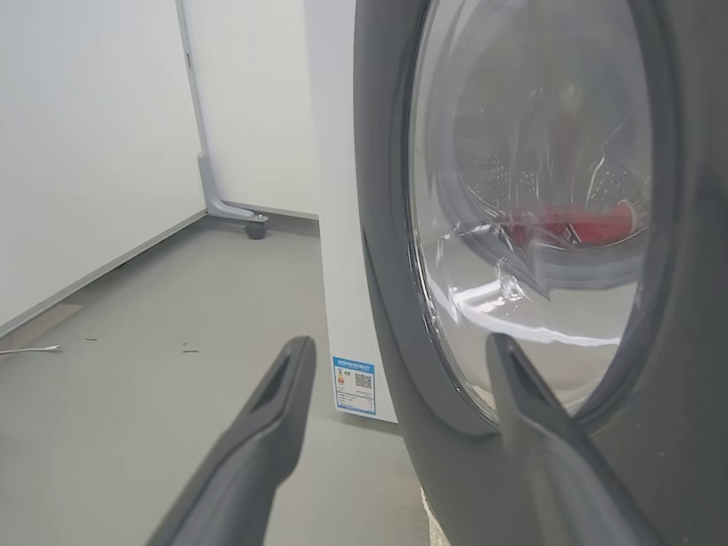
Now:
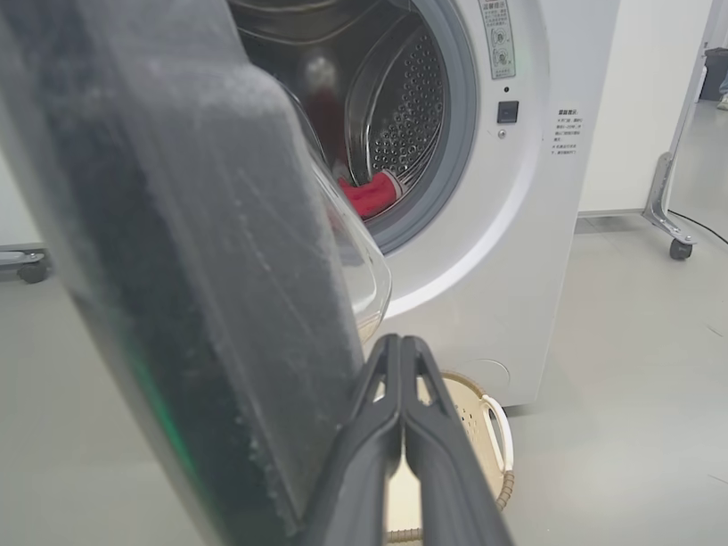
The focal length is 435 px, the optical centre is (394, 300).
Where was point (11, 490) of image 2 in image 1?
[211, 406]
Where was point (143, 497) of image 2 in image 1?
[307, 454]
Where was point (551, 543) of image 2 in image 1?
out of view
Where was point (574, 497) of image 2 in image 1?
out of view
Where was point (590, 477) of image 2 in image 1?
out of view
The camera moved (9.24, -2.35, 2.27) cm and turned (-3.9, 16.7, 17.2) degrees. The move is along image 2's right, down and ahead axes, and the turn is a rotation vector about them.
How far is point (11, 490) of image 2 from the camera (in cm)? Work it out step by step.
Same point in image 1: (211, 406)
Lens distortion: too large to triangulate
Estimated depth ≈ 49.6 cm
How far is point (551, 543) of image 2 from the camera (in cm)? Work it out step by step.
Same point in image 1: out of view, so can't triangulate
Estimated depth ≈ 59.4 cm
